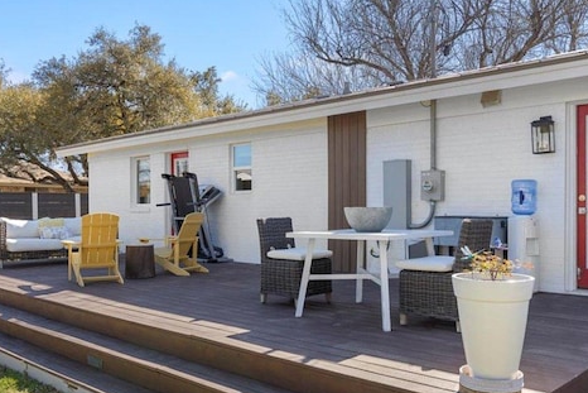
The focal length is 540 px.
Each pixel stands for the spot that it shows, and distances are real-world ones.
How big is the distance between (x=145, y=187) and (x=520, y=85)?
7492mm

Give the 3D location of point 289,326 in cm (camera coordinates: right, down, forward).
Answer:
(-3, 99, 407)

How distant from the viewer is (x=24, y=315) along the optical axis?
558cm

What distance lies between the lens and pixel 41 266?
8589mm

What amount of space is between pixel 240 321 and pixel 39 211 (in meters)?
12.2

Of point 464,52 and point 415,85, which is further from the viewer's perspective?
point 464,52

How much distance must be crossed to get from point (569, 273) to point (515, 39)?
457 inches

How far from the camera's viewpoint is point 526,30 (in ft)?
48.7

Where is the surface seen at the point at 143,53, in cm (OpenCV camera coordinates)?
(-610, -576, 2184)

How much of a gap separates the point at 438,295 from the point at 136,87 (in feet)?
64.6

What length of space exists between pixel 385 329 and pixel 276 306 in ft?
4.37

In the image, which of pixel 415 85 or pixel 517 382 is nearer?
pixel 517 382

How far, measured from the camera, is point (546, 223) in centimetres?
538

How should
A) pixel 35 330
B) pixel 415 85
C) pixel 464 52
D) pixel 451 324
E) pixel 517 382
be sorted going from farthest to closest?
pixel 464 52
pixel 415 85
pixel 35 330
pixel 451 324
pixel 517 382

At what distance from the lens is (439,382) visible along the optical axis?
2.72 m

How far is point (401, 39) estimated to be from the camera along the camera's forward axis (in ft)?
52.7

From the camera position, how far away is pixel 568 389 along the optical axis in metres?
2.67

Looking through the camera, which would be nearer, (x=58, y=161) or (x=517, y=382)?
(x=517, y=382)

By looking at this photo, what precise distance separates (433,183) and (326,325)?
272 centimetres

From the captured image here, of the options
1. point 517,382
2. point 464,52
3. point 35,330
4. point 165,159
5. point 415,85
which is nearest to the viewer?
point 517,382

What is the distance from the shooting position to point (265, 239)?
5.00 meters

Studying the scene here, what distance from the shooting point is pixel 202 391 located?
327 centimetres

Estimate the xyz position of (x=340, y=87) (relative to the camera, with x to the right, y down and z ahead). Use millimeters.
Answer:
(1481, -3491, 17422)
